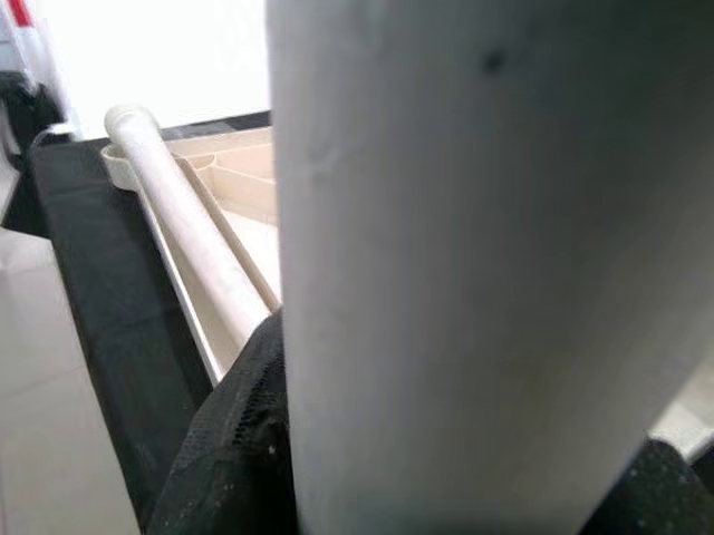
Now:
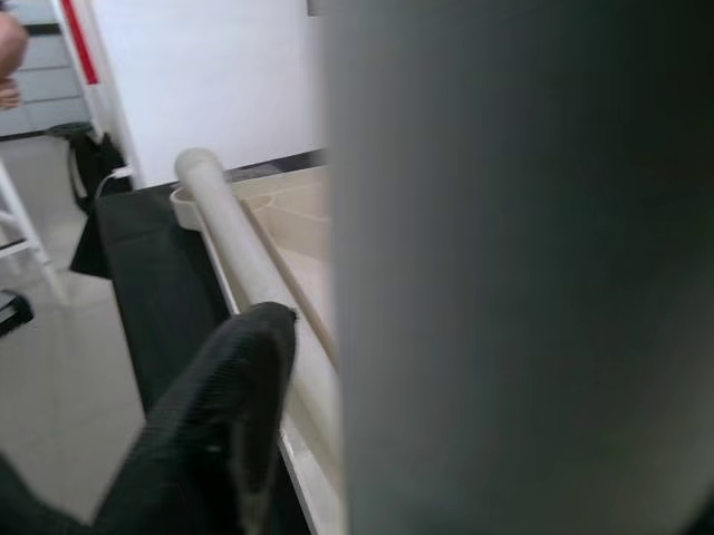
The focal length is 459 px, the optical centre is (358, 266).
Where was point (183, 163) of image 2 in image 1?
[113, 119]
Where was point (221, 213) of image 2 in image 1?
[156, 171]
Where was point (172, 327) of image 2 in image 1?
[102, 290]
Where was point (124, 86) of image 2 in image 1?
[55, 30]
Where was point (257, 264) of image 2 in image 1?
[192, 226]
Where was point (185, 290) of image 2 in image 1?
[119, 252]
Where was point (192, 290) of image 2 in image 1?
[126, 252]
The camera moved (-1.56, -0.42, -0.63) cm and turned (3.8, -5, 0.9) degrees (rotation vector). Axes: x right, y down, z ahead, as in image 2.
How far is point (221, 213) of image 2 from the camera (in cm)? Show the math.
Match in image 1: (156, 171)
Lens distortion: small
Corrected for the turn = (156, 171) rotated by (-3.8, 5, -0.9) degrees = (203, 208)
Parallax in x = 203 - 221 = -18 px
Pixels from centre = 203 - 358 = -155 px
Depth = (focal length × move right - pixels from centre × move ahead) / parallax = (459 × (-1.56) - (-155) × (-0.63)) / (-18) = (-716.04 - 97.65) / (-18) = -813.69 / (-18) = 45.2 cm
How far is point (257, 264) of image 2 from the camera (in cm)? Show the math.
Match in image 1: (192, 226)
Lens distortion: small
Corrected for the turn = (192, 226) rotated by (-3.8, 5, -0.9) degrees = (236, 259)
Parallax in x = 236 - 257 = -21 px
Pixels from centre = 236 - 358 = -122 px
Depth = (focal length × move right - pixels from centre × move ahead) / parallax = (459 × (-1.56) - (-122) × (-0.63)) / (-21) = (-716.04 - 76.86) / (-21) = -792.9 / (-21) = 37.8 cm
